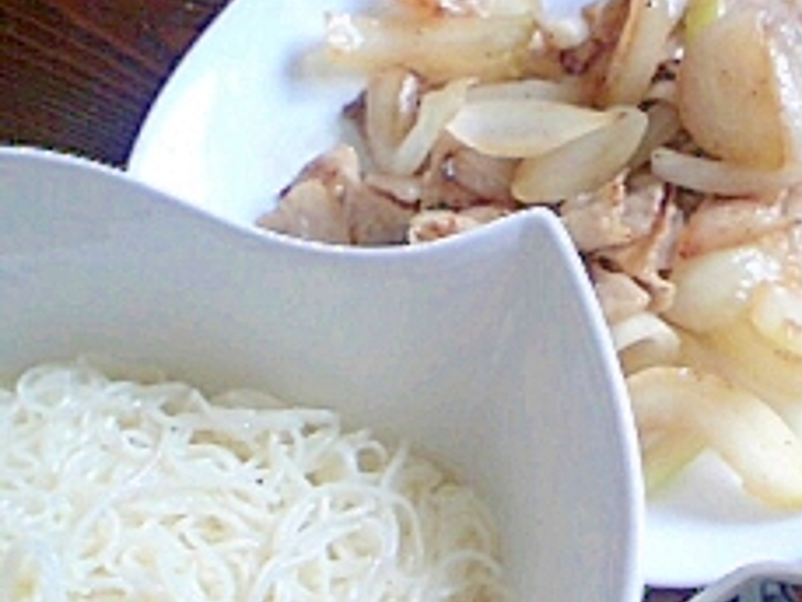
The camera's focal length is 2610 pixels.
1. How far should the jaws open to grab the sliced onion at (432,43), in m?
In reality, the sliced onion at (432,43) is 0.016 m wide.
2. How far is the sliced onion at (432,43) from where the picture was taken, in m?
The sliced onion at (432,43) has a depth from the camera of 0.683 m.
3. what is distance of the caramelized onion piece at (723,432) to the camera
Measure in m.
The distance between the lens and the caramelized onion piece at (723,432) is 0.617 m.
